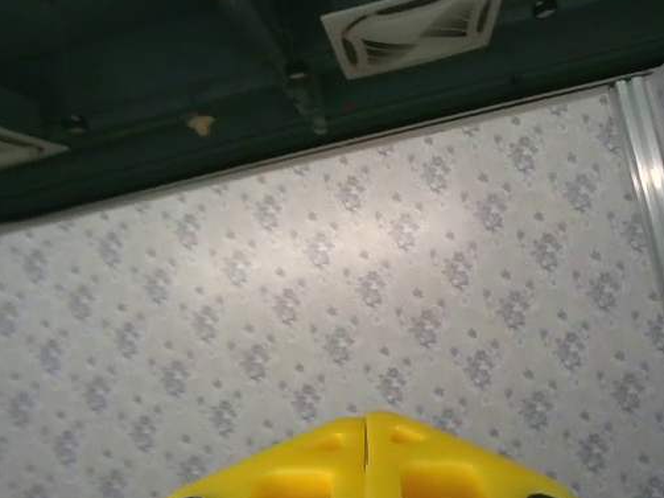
Query: What is the distance between the camera and pixel 310,304?
Result: Approx. 69 cm.
Query: Which sits further from the lens, pixel 164,238 or pixel 642,151?
Result: Pixel 164,238.
Query: Depth to pixel 321,328, please.
Result: Approx. 69 cm.
Query: How much is the distance from pixel 642,151 to pixel 310,304?
Result: Approx. 46 cm.
Query: Can you estimate how far pixel 164,238 is from pixel 598,208?
Result: Approx. 58 cm.
